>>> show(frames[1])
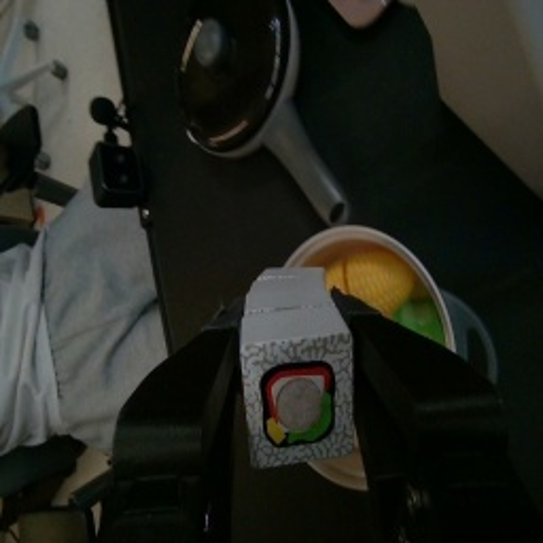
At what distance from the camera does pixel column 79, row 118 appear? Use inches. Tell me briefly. Somewhere near 60.0 inches.
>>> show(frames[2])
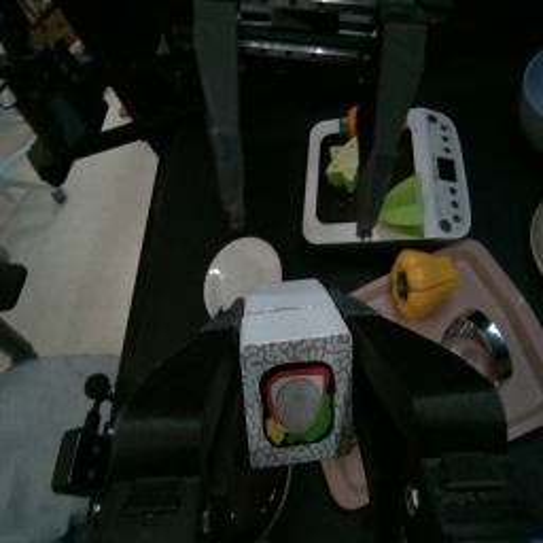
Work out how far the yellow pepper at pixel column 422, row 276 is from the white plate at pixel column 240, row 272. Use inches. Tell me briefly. Estimated: 8.5 inches.
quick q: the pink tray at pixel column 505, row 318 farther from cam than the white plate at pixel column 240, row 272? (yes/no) no
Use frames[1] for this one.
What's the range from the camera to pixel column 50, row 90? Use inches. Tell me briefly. The depth is 65.4 inches.
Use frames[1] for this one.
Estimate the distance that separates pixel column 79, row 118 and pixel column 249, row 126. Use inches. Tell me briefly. Around 62.7 inches, point to point.
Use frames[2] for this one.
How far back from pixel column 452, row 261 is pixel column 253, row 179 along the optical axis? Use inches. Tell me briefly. by 5.4 inches
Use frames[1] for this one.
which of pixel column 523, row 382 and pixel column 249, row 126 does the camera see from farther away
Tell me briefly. That's pixel column 249, row 126.
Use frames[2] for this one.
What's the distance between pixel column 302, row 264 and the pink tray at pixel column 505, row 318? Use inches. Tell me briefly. They're about 8.6 inches apart.
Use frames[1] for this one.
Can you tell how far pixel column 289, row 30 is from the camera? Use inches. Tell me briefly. I'd estimate 10.0 inches.
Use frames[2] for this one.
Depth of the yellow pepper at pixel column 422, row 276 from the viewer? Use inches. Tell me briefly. I'd estimate 12.7 inches.
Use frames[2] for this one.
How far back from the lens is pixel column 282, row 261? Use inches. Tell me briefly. Pixel column 282, row 261 sits about 16.7 inches away.
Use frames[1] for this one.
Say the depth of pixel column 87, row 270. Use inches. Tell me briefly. 23.8 inches, roughly.
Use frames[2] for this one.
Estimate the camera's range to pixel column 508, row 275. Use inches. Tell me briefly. About 13.5 inches.
